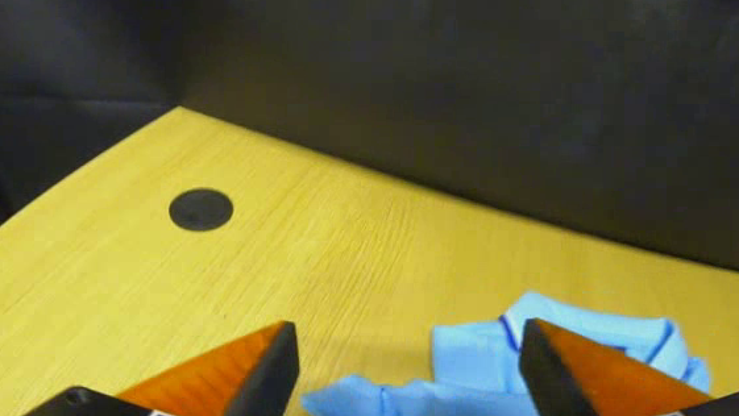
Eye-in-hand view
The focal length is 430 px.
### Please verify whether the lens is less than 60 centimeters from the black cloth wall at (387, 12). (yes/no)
yes

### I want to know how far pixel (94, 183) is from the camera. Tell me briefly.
31.6 centimeters.

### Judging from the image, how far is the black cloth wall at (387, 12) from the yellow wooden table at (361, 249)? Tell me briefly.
Somewhere around 19.9 centimeters.

